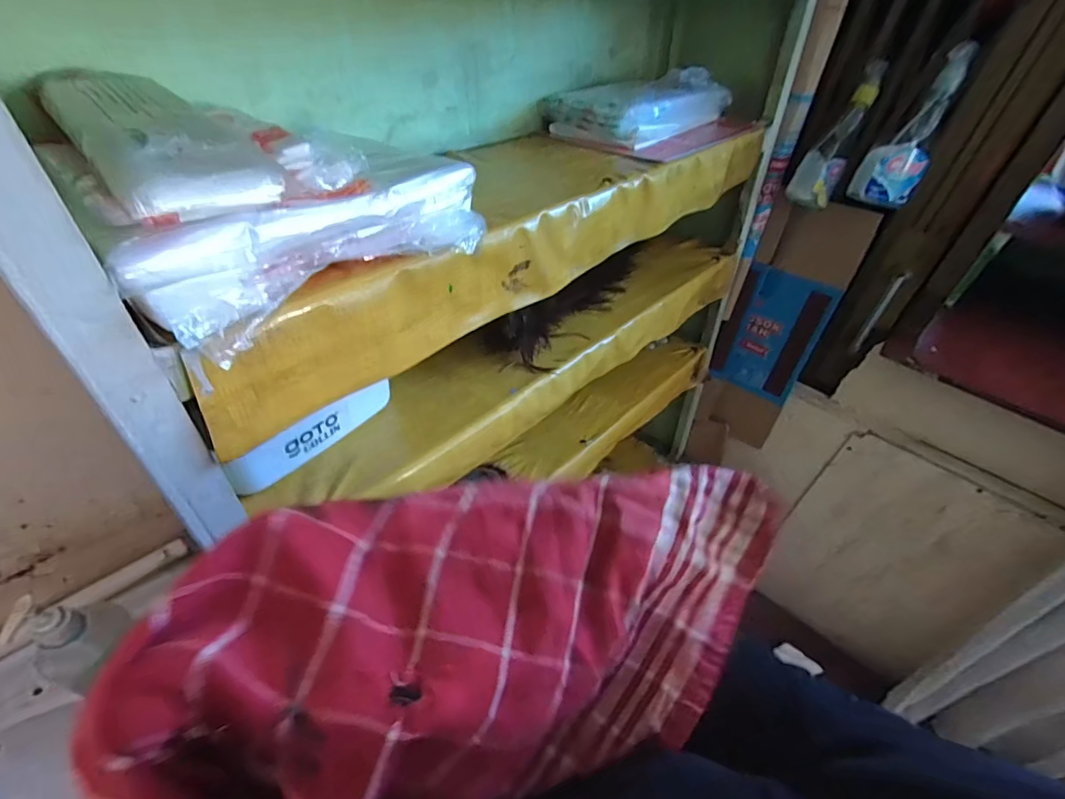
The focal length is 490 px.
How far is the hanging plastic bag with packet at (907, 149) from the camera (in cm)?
74.0
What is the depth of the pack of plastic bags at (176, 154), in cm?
30.2
